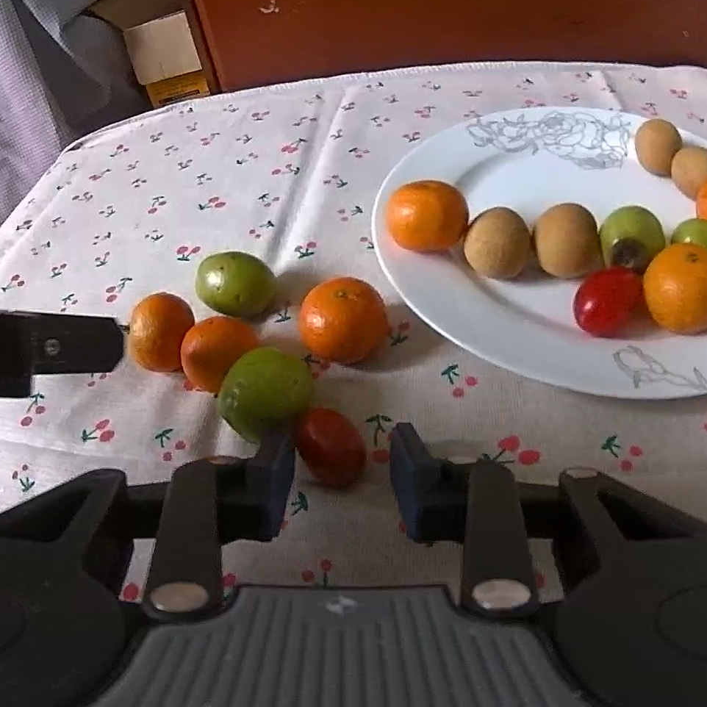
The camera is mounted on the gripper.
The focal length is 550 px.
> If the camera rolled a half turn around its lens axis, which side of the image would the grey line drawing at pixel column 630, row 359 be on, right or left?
Left.
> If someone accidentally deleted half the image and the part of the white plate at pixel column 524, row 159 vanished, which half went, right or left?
Right.
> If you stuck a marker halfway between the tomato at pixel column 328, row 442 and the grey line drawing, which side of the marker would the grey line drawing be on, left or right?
Right.
